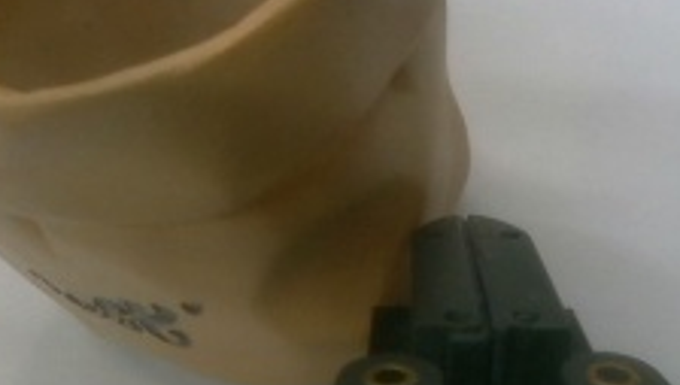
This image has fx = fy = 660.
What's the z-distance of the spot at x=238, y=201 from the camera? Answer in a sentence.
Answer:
I'd say 0.065 meters.
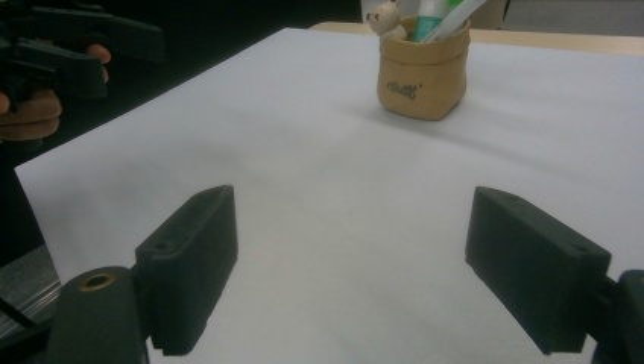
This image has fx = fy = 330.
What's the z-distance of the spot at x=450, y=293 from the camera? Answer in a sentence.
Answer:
I'd say 0.188 meters.
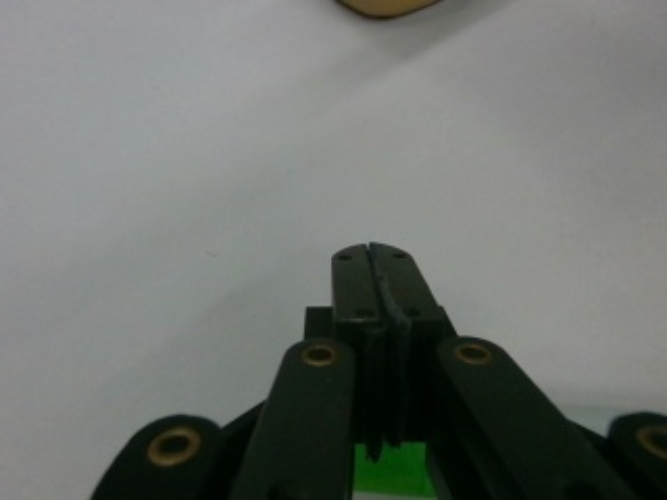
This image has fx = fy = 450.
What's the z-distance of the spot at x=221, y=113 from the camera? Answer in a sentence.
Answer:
I'd say 0.175 meters.
